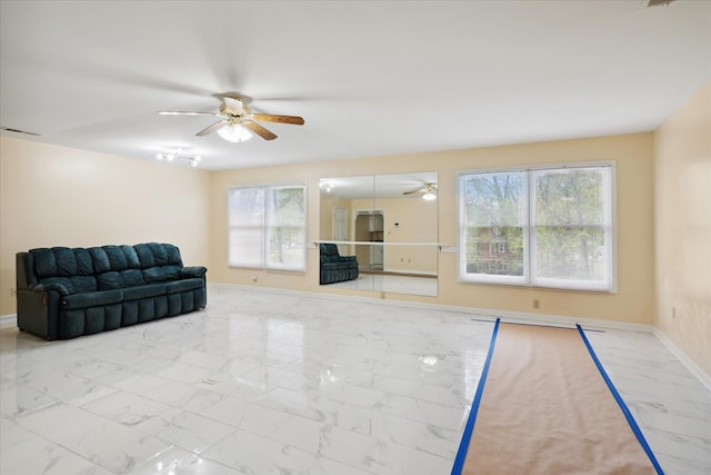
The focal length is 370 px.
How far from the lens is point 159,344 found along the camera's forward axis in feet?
13.3

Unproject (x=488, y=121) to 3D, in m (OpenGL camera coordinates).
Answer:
(1.52, 1.32, -4.19)

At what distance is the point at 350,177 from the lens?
6492mm

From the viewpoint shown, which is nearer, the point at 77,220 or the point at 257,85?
the point at 257,85

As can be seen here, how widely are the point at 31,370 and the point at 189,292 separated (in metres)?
2.32

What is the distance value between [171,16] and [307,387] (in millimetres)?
2724

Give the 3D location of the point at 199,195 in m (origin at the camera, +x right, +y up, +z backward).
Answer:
(-3.29, 0.89, -7.71)

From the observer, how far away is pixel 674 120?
12.5 feet

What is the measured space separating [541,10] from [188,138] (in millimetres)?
4537

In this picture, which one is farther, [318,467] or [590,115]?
[590,115]

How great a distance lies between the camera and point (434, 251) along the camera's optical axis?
582 cm

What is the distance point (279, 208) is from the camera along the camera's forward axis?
23.6 ft

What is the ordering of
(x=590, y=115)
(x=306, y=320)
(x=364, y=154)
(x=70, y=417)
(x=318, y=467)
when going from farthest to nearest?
(x=364, y=154) → (x=306, y=320) → (x=590, y=115) → (x=70, y=417) → (x=318, y=467)

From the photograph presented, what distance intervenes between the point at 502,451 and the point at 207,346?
3073mm

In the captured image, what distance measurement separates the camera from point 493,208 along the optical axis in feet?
17.6

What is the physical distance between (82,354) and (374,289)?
13.4 ft

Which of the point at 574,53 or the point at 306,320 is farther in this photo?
the point at 306,320

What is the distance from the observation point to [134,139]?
16.8ft

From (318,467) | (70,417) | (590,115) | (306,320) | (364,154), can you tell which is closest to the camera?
(318,467)

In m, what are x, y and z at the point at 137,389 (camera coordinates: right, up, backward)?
(-1.71, -1.19, -2.87)

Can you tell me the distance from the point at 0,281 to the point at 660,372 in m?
7.68

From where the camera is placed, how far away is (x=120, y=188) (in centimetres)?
627

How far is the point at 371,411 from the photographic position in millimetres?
2545
